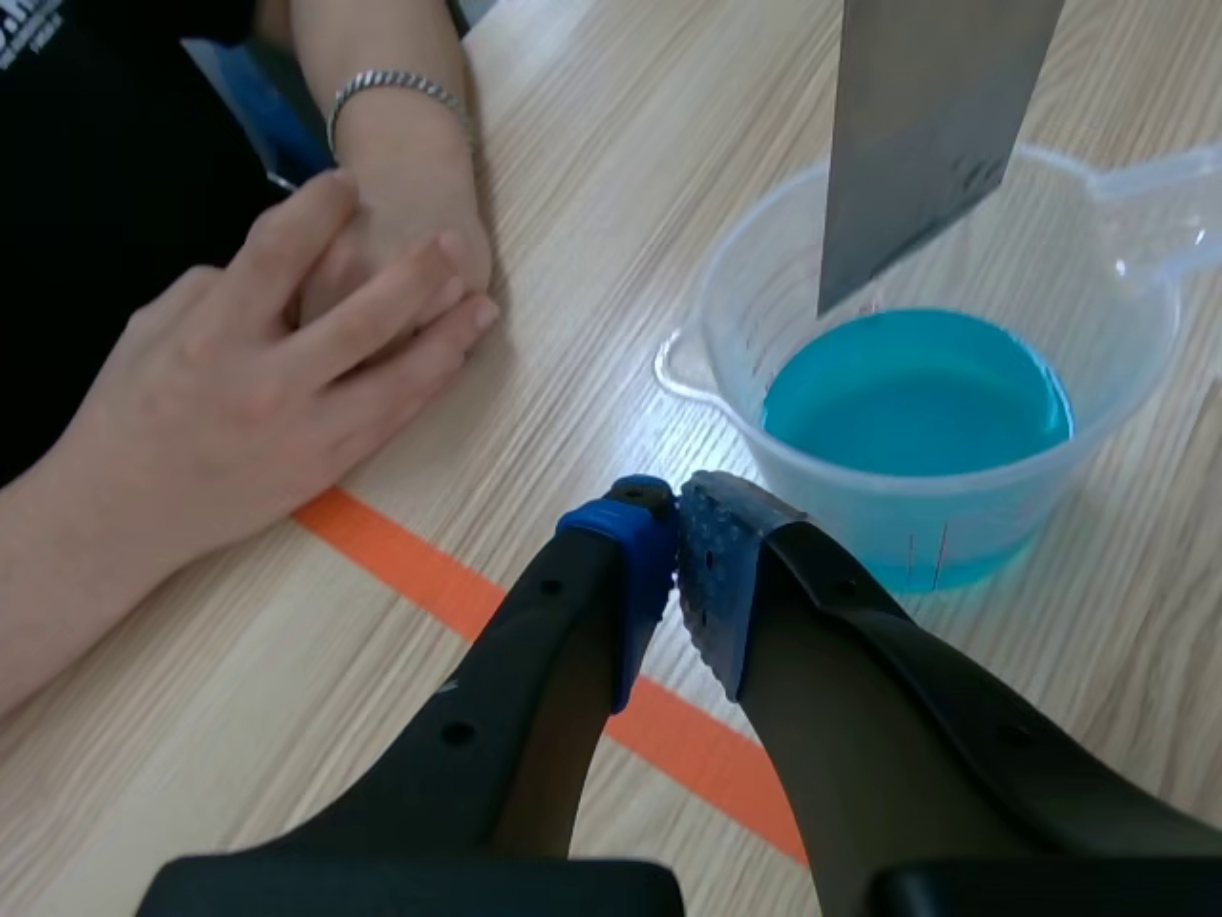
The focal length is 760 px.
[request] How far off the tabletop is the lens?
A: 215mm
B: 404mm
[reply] A
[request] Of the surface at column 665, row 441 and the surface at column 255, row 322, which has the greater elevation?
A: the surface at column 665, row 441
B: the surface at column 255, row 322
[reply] B
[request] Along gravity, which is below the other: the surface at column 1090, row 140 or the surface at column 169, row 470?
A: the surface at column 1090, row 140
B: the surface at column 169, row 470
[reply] A
